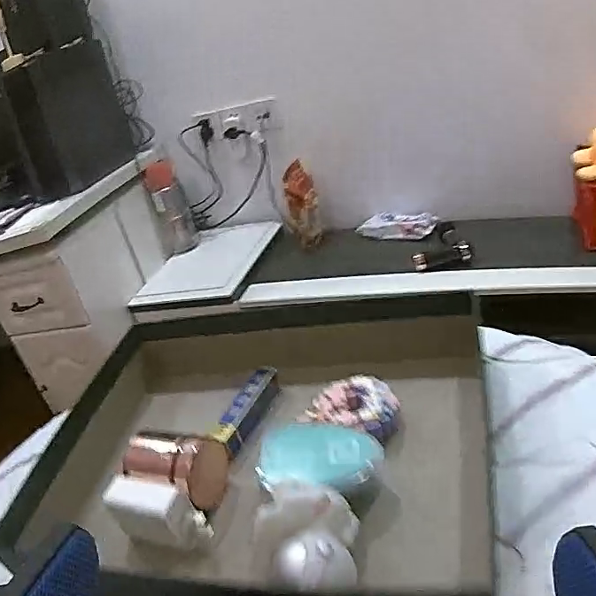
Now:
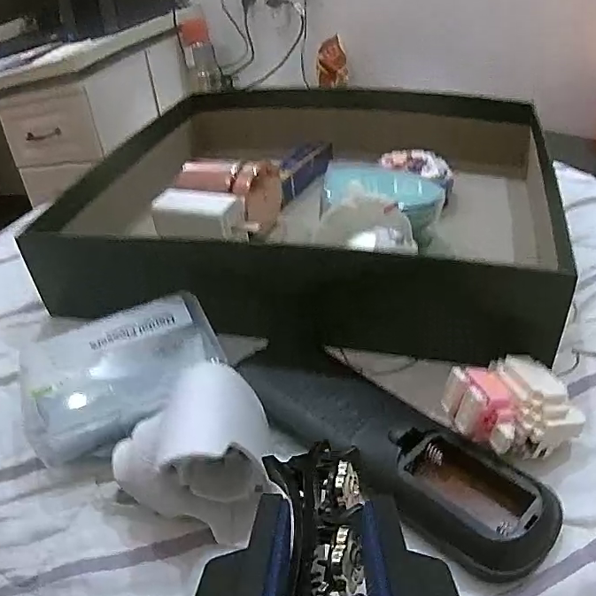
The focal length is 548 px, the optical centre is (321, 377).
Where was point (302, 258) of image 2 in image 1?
[232, 593]
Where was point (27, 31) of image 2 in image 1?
[1, 188]
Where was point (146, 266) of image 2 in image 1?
[104, 584]
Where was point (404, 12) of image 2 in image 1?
[360, 123]
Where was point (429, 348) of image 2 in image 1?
out of view
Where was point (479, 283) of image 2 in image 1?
out of view
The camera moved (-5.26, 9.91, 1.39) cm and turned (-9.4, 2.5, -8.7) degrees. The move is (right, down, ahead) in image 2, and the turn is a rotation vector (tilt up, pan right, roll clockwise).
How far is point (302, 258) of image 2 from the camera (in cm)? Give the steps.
Same point in image 1: (232, 593)
Lens distortion: too large to triangulate
Estimated depth: about 22.2 cm
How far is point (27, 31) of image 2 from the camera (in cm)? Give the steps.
Same point in image 1: (1, 188)
Lens distortion: too large to triangulate
Estimated depth: about 131.9 cm
